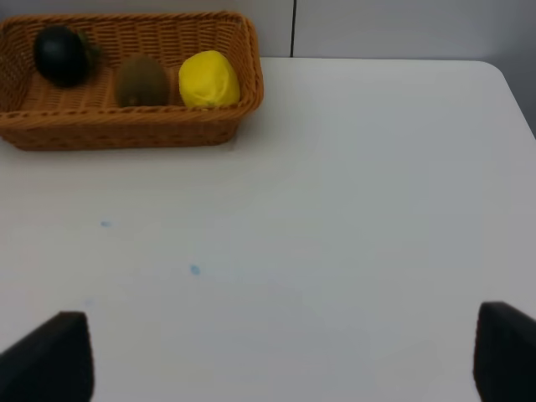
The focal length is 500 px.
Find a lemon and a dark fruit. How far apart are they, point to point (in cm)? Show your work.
Lemon: at (207, 75), depth ≈ 46.5 cm
Dark fruit: at (62, 54), depth ≈ 49.5 cm
Offset across the image ≈ 14.6 cm
Depth offset = 49.5 − 46.5 = 3.0 cm
Distance = √(offset across the image² + depth offset²) = √(14.6² + 3.0²) = 14.9 cm
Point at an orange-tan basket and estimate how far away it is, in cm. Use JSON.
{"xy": [43, 117], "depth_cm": 42.1}
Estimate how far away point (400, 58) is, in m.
0.602
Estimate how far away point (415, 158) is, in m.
0.491
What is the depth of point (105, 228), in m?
0.426
